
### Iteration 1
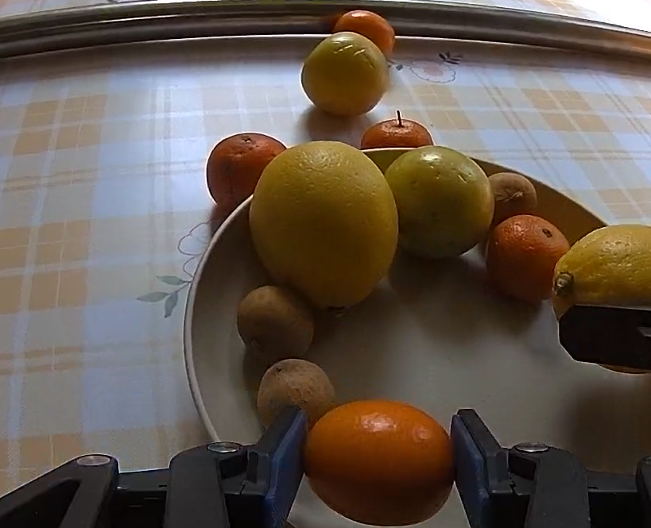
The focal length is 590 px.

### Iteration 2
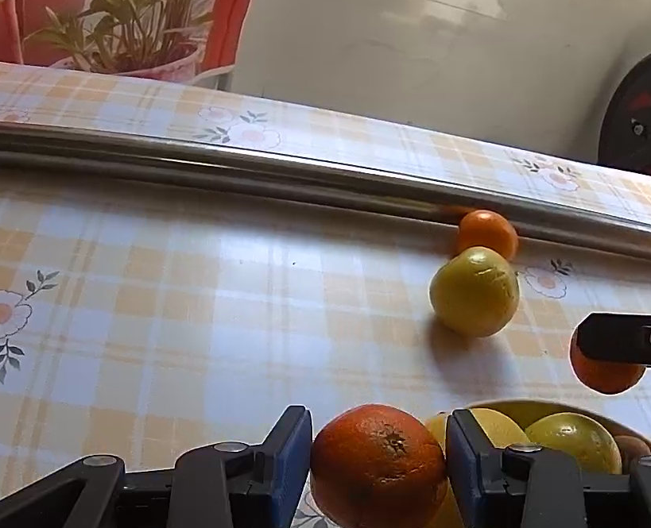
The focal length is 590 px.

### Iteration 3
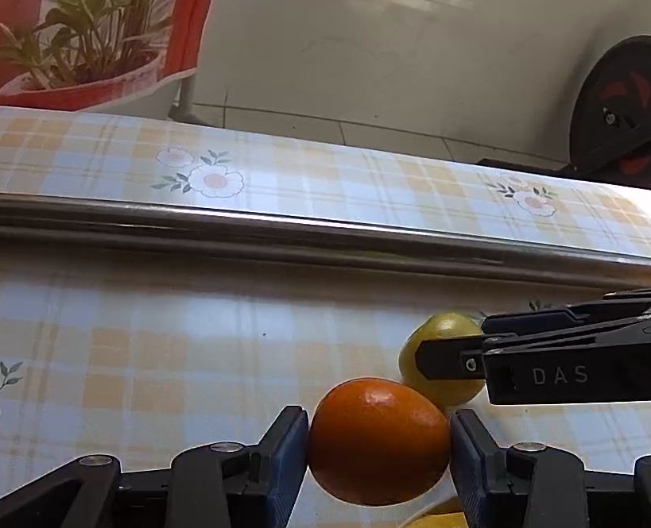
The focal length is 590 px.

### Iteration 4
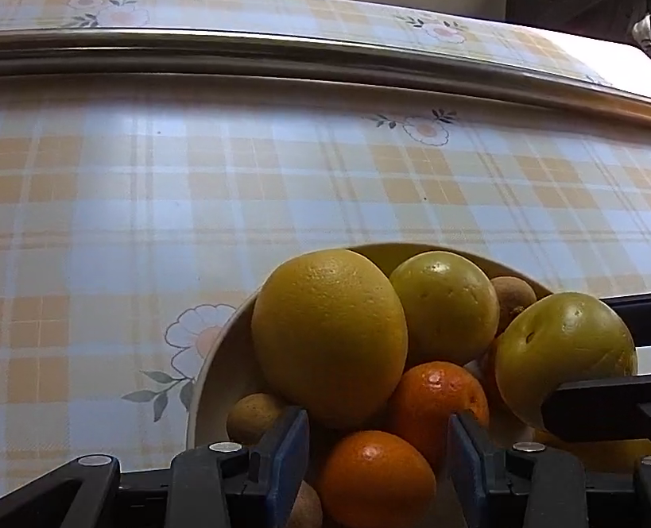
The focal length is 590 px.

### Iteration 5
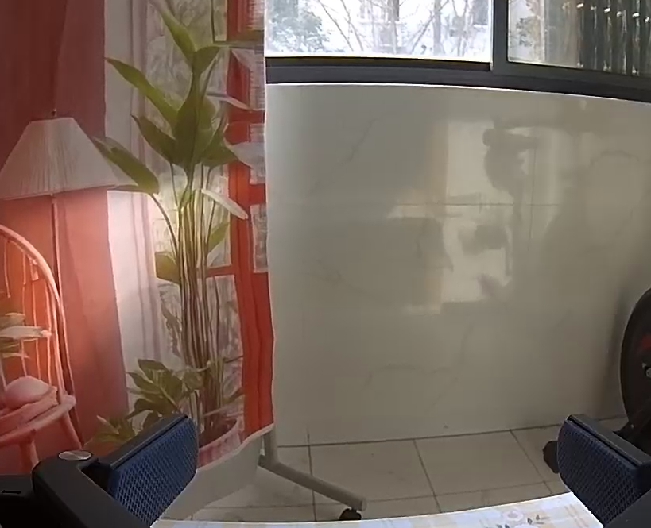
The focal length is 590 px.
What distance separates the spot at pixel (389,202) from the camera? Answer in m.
1.478 meters.
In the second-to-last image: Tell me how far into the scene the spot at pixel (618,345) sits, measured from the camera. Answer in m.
0.163 meters.
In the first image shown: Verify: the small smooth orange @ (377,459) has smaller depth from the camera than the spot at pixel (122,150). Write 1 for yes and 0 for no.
1
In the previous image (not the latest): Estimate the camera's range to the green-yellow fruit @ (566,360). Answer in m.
0.163 meters.
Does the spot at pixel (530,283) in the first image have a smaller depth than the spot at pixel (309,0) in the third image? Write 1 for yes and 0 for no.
1
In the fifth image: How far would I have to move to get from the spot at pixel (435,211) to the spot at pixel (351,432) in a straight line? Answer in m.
0.657 meters.
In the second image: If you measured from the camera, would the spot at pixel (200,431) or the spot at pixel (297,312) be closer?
The spot at pixel (200,431).
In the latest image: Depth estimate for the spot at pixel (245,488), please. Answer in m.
1.393 meters.
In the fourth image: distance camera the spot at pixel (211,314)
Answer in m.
0.244 meters.
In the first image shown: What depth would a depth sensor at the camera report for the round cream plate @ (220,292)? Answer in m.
0.208 meters.
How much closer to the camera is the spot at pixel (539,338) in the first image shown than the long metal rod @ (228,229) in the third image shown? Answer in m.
0.101 meters.
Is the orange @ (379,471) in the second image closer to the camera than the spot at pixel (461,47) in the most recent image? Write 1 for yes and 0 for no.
1
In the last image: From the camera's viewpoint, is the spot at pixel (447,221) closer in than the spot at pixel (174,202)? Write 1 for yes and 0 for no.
0
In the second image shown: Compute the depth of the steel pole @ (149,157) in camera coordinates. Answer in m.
0.337 meters.
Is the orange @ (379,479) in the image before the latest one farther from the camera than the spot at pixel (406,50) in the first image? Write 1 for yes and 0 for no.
0
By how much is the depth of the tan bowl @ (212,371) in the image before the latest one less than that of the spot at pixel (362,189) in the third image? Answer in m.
0.245 meters.
